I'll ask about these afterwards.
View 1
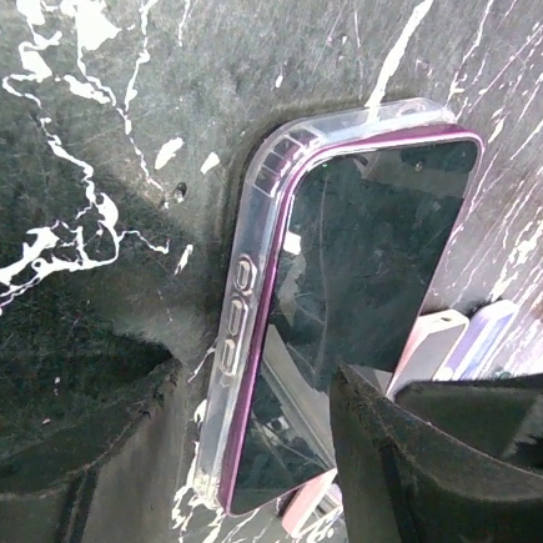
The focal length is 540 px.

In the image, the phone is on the right.
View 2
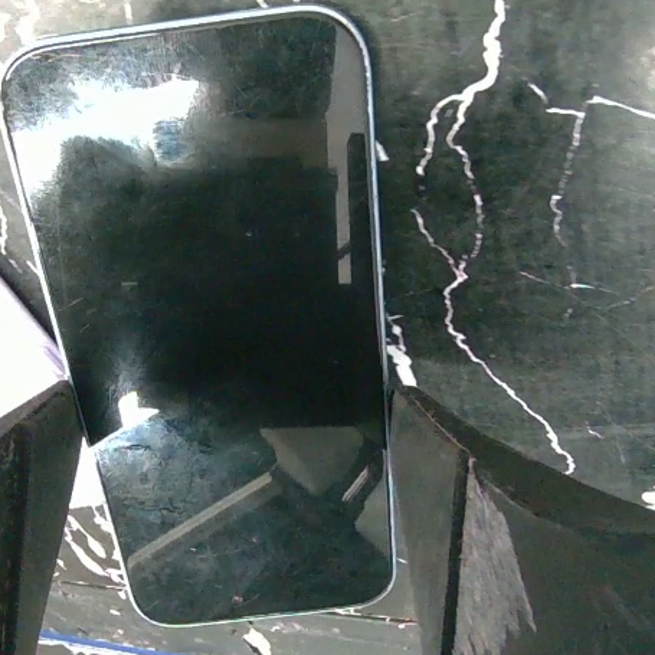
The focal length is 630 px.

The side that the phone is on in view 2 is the left.
